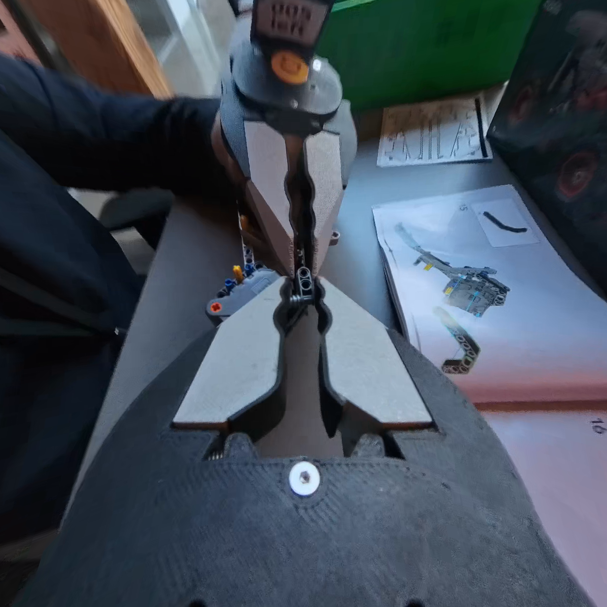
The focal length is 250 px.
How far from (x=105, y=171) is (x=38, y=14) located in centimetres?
80.6

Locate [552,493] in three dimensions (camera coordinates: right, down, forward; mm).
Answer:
(132, 100, 135)

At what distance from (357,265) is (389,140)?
181 millimetres

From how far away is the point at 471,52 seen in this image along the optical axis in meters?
0.275

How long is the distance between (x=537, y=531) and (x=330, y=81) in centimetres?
23.7

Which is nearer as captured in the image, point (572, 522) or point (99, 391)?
point (572, 522)

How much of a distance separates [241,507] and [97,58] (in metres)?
1.164

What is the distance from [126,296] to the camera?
326 millimetres

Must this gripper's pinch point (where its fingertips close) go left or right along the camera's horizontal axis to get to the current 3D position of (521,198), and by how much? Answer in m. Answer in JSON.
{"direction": "right", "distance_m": 0.193}

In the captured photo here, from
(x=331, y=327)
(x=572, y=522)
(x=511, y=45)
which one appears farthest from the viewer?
(x=511, y=45)

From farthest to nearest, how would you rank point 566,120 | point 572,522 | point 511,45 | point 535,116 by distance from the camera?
1. point 511,45
2. point 535,116
3. point 566,120
4. point 572,522

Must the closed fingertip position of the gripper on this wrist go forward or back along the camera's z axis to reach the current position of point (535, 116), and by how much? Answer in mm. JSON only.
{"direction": "forward", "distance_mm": 52}

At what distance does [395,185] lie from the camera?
26.2cm

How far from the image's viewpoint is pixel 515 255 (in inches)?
7.85

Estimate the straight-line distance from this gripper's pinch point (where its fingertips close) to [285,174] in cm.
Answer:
6.7

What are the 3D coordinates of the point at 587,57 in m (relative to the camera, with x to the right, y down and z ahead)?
(0.180, -0.156, 0.162)

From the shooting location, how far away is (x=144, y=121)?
272 millimetres

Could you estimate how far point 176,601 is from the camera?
0.120 ft

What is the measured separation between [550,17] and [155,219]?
0.524m

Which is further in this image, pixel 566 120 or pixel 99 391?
pixel 99 391

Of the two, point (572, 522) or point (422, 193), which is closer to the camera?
point (572, 522)

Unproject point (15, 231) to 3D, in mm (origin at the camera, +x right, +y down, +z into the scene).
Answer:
(-257, -64, 228)

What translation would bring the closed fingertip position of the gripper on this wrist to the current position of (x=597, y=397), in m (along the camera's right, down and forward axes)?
(0.165, 0.067, -0.010)

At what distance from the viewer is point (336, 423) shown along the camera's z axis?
7.5cm

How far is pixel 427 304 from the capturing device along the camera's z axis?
0.559ft

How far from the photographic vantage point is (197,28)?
3207 millimetres

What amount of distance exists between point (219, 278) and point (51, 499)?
260mm
